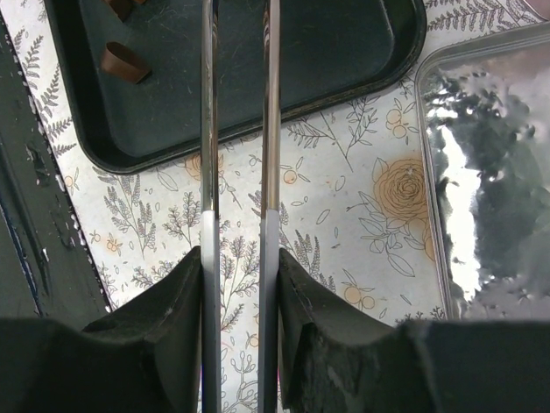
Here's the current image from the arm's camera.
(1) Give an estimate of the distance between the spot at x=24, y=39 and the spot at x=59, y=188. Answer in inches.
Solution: About 5.1 inches
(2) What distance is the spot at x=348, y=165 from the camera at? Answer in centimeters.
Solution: About 25.8 centimeters
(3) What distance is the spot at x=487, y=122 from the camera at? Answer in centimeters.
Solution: About 24.2 centimeters
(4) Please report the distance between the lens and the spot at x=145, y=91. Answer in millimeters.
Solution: About 279 millimeters
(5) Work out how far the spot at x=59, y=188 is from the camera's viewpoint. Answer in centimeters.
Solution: About 29.3 centimeters
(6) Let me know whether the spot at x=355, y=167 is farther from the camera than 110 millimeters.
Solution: Yes
